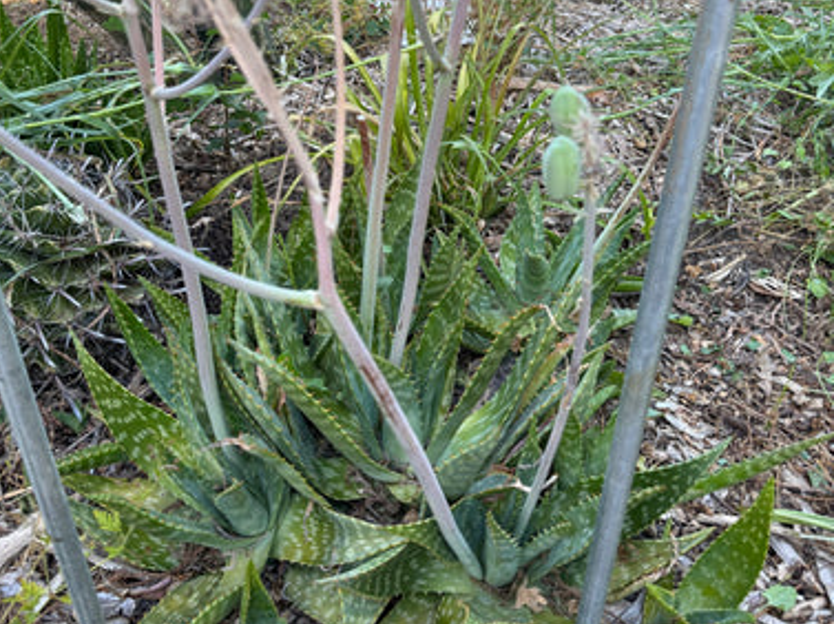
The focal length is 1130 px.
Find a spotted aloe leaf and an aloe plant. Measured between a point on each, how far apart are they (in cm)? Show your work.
Spotted aloe leaf: pixel (441, 348), depth ≈ 100.4 cm
Aloe plant: pixel (359, 465), depth ≈ 96.2 cm
Difference across the image ≈ 11.8 cm
Depth difference = 100.4 − 96.2 = 4.2 cm
Straight-line distance = √(difference across the image² + depth difference²) = √(11.8² + 4.2²) = 12.5 cm
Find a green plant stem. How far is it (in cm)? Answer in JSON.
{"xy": [326, 266], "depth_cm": 68.5}
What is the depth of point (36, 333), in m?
1.192
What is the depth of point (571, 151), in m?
0.712
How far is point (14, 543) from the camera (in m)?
1.062
